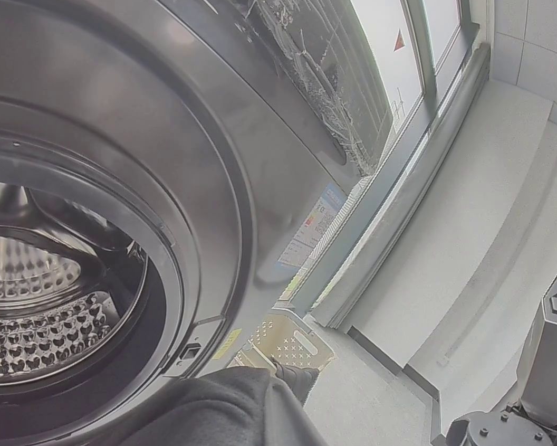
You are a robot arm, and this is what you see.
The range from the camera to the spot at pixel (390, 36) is 1309 millimetres.
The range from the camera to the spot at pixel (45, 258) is 383 millimetres.
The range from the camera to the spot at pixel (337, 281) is 2025 millimetres.
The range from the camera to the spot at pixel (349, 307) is 2127 millimetres.
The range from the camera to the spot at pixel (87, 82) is 104 millimetres.
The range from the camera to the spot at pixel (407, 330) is 2027 millimetres.
